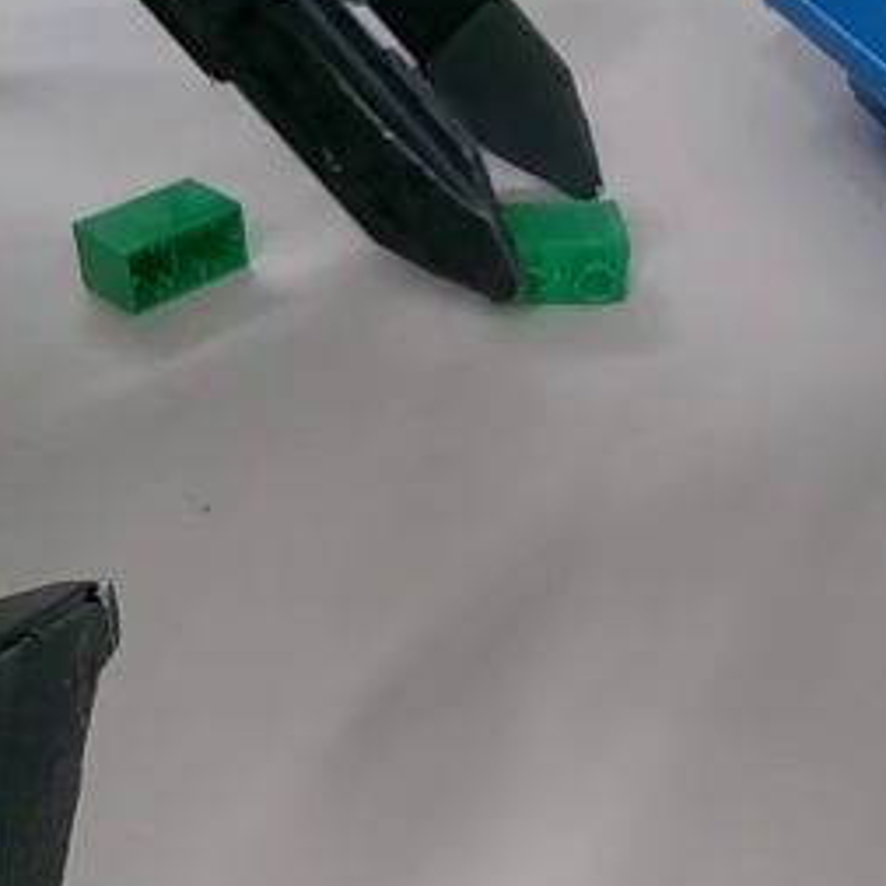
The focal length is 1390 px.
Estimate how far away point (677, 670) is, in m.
0.218
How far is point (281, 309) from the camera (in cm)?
28.8
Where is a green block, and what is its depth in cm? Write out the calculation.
Pixel: (162, 246)
Endpoints: (85, 275), (240, 217)
Span in the image = √((240 - 85)² + (275 - 217)²) = 165 px
Real span ≈ 3.4 cm
Distance = focal length · real span / span in the image = 1390 · 3.4 / 165 = 28.6 cm
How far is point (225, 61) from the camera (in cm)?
27.8
